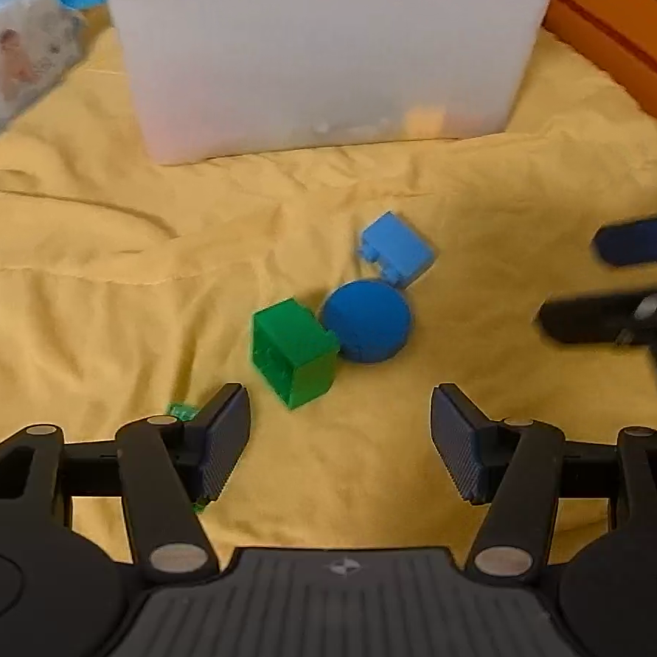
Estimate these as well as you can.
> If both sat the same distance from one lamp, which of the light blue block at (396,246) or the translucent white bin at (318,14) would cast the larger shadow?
the translucent white bin
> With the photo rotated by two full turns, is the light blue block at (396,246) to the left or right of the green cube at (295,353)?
right
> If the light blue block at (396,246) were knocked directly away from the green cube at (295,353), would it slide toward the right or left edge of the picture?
right
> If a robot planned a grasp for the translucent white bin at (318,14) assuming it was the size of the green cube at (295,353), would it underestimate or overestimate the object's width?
underestimate
